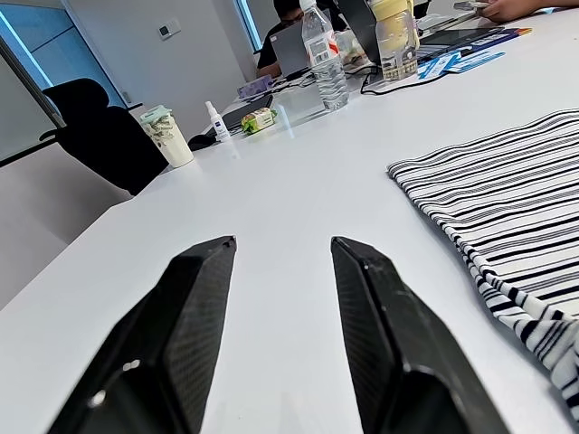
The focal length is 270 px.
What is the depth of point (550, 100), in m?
0.326
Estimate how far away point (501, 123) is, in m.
0.325
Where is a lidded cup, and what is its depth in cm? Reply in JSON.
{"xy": [167, 135], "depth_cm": 76.2}
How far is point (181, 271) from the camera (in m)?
0.068
